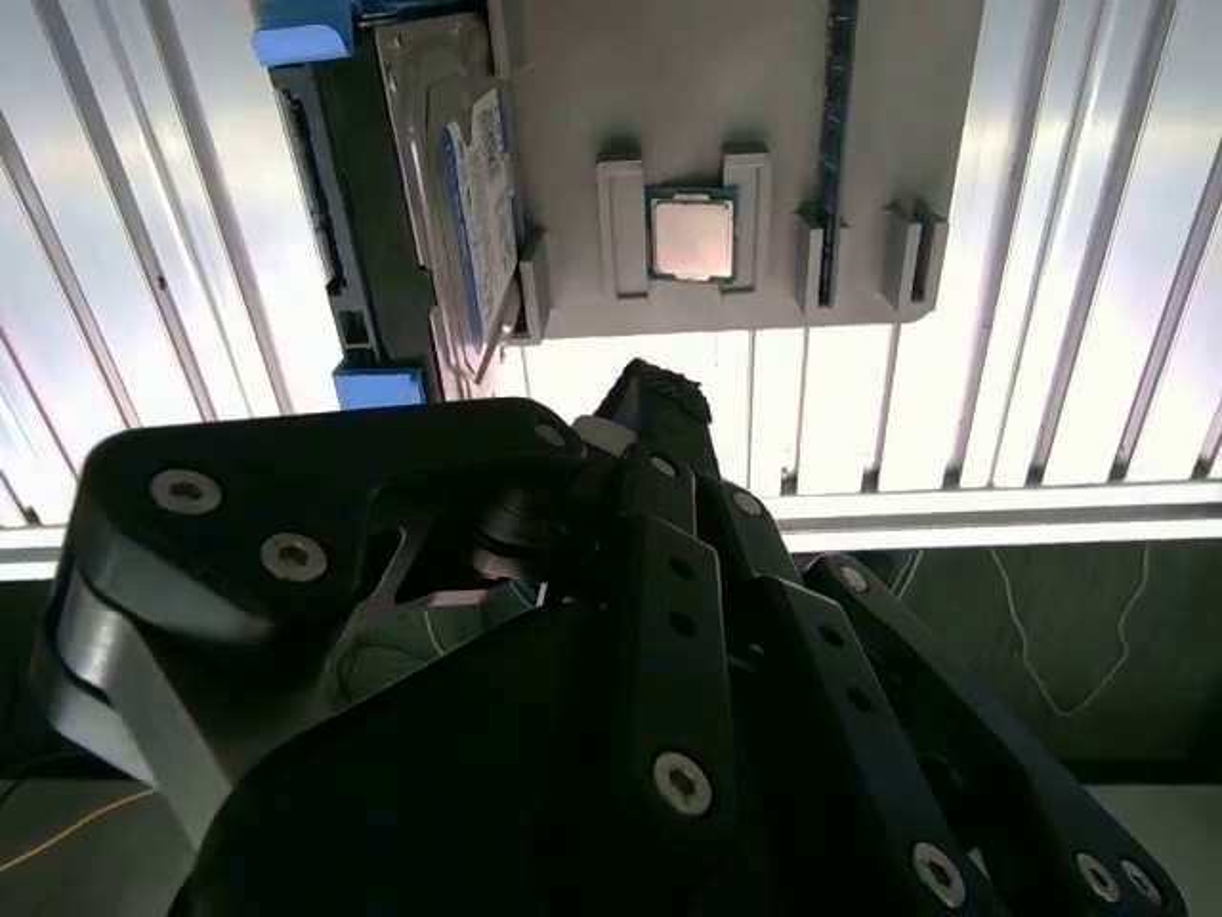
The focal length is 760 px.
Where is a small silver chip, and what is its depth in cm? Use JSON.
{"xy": [694, 224], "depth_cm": 29.2}
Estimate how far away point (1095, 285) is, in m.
0.32
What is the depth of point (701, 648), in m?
0.08
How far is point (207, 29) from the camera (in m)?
0.28
